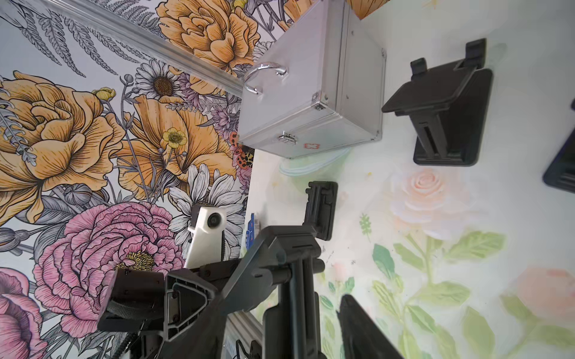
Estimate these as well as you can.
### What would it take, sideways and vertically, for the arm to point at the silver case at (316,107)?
That's 0.043 metres to the right and 0.056 metres up.

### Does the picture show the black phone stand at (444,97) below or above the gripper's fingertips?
The black phone stand at (444,97) appears above the gripper's fingertips in the picture.

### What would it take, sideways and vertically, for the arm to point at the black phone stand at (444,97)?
That's 0.150 metres to the right and 0.074 metres up.

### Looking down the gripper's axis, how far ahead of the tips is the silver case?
Approx. 0.225 metres.

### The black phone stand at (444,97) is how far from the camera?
Roughly 0.189 metres from the viewpoint.

